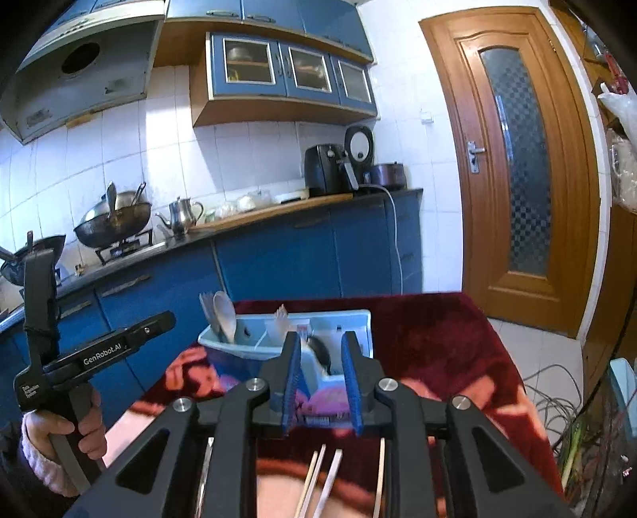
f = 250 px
Operator: is the camera less than 200 millimeters away from the blanket located at (430, 339)
Robot: no
Operator: Compute the depth of the dark utensil located at (323, 351) in camera coordinates. Answer in a sentence.
Robot: The z-distance from the camera to the dark utensil located at (323, 351) is 258 millimeters.
Operator: what depth is pixel (454, 235) at
Answer in a sentence.
Robot: The scene depth at pixel (454, 235) is 1295 millimeters.
